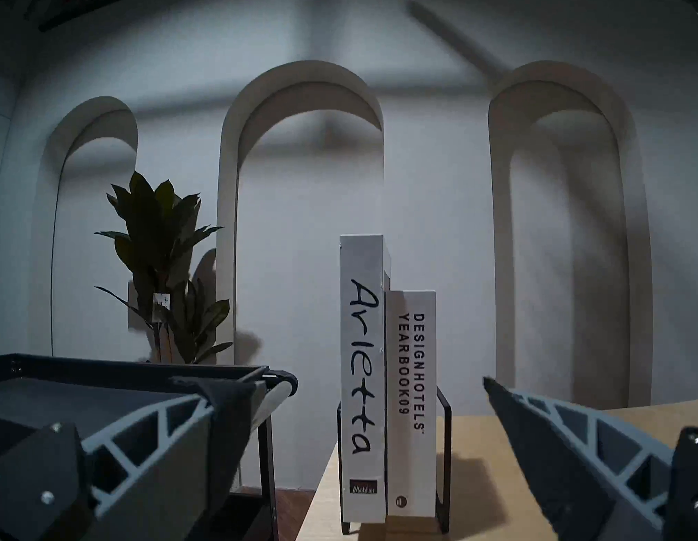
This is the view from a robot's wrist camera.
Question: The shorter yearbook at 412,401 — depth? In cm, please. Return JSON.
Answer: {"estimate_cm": 29.8}

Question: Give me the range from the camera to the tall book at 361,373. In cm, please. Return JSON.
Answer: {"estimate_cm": 29.7}

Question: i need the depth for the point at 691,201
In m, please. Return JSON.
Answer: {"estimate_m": 1.339}

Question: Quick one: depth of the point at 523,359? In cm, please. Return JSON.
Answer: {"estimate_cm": 156.3}

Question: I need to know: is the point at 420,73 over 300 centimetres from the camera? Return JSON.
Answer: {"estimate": false}

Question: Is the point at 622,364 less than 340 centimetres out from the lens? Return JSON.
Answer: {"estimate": true}

